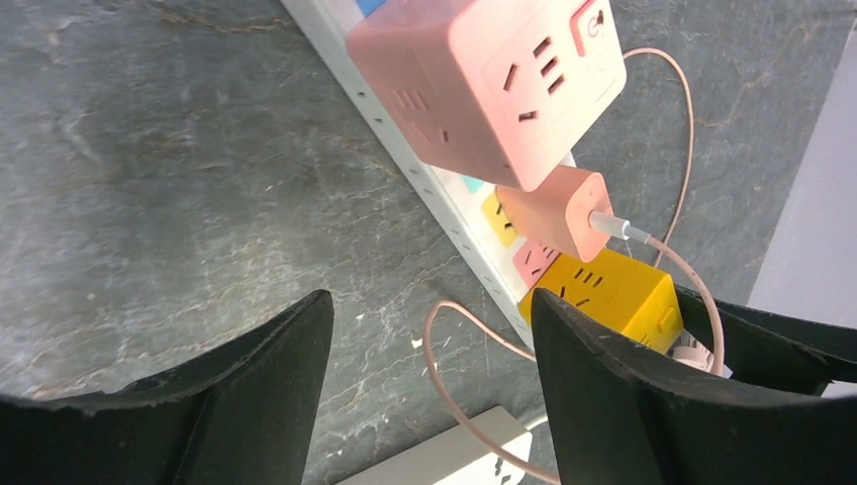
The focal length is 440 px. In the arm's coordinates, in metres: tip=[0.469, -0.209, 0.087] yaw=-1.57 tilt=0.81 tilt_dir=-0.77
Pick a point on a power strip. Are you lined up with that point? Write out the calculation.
Power strip: at (451, 460)
Going straight down, the gripper lands at: (338, 242)
Gap right in the image ~ 0.053 m
Gap up in the image ~ -0.150 m
Image right, in the arm's axes = (cos(yaw), sin(yaw)) = (cos(-1.57), sin(-1.57)) = (0.001, -1.000)
Image up, in the arm's axes = (-sin(yaw), cos(yaw)) = (1.000, 0.001)
Move = gap right * image right + gap up * image up = 0.053 * (0.001, -1.000) + (-0.150) * (1.000, 0.001) = (-0.150, -0.053) m
New position = tip + move = (0.469, -0.209) + (-0.150, -0.053) = (0.319, -0.262) m
Length of the move = sqrt((-0.150)**2 + (-0.053)**2) = 0.159 m
Lined up (within 0.02 m)? 0.159 >= 0.02, so no
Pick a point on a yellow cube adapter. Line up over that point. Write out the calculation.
Yellow cube adapter: at (620, 290)
Going straight down, the gripper lands at: (338, 242)
Gap right in the image ~ 0.121 m
Gap up in the image ~ -0.032 m
Image right, in the arm's axes = (cos(yaw), sin(yaw)) = (cos(-1.57), sin(-1.57)) = (0.001, -1.000)
Image up, in the arm's axes = (-sin(yaw), cos(yaw)) = (1.000, 0.001)
Move = gap right * image right + gap up * image up = 0.121 * (0.001, -1.000) + (-0.032) * (1.000, 0.001) = (-0.032, -0.121) m
New position = tip + move = (0.469, -0.209) + (-0.032, -0.121) = (0.437, -0.330) m
Length of the move = sqrt((-0.032)**2 + (-0.121)**2) = 0.125 m
Lined up already (within 0.02 m)? 0.125 >= 0.02, so no
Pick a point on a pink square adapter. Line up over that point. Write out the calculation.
Pink square adapter: at (495, 75)
Going straight down, the gripper lands at: (338, 242)
Gap right in the image ~ 0.011 m
Gap up in the image ~ 0.071 m
Image right, in the arm's axes = (cos(yaw), sin(yaw)) = (cos(-1.57), sin(-1.57)) = (0.001, -1.000)
Image up, in the arm's axes = (-sin(yaw), cos(yaw)) = (1.000, 0.001)
Move = gap right * image right + gap up * image up = 0.011 * (0.001, -1.000) + 0.071 * (1.000, 0.001) = (0.071, -0.011) m
New position = tip + move = (0.469, -0.209) + (0.071, -0.011) = (0.540, -0.220) m
Length of the move = sqrt(0.071**2 + (-0.011)**2) = 0.072 m
Lined up already (within 0.02 m)? 0.072 >= 0.02, so no
